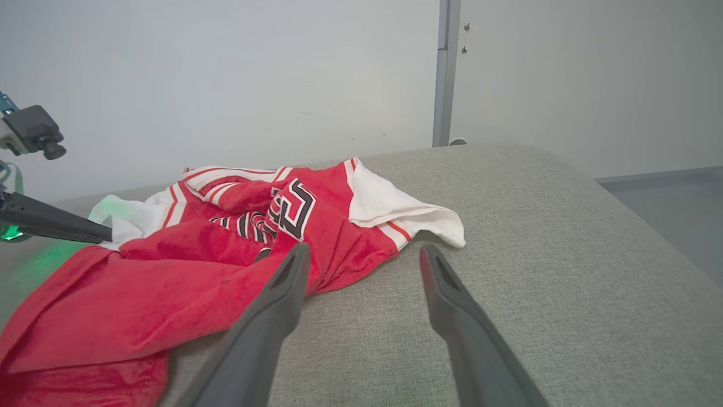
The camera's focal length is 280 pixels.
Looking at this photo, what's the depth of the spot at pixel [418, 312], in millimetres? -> 195 mm
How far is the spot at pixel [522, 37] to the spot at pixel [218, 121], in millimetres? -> 597 mm
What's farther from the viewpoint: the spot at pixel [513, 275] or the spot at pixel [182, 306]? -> the spot at pixel [513, 275]
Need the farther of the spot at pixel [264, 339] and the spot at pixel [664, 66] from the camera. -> the spot at pixel [664, 66]
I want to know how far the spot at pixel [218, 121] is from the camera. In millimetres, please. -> 526 mm
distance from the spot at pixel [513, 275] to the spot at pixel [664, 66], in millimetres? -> 716 mm
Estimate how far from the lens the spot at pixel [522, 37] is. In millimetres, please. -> 515 mm
